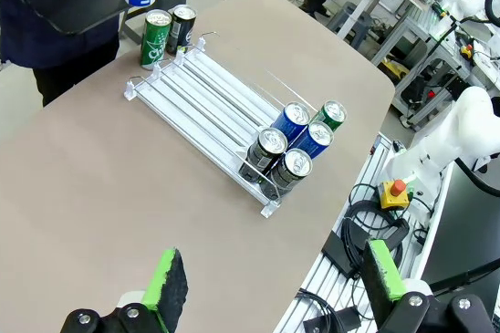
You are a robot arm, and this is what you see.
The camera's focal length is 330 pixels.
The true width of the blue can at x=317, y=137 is sixty-two millimetres.
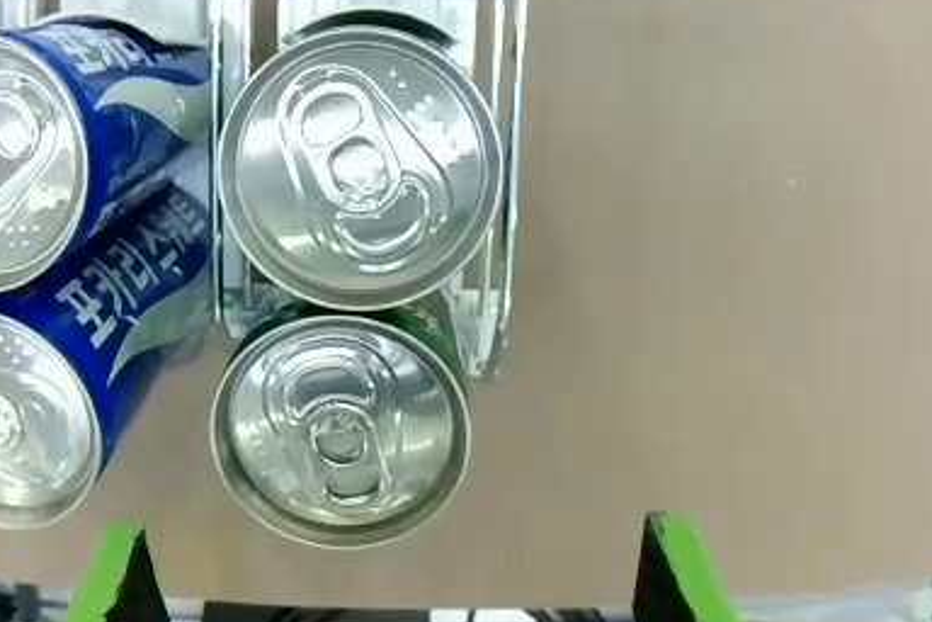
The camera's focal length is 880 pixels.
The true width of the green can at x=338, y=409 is fifty millimetres.
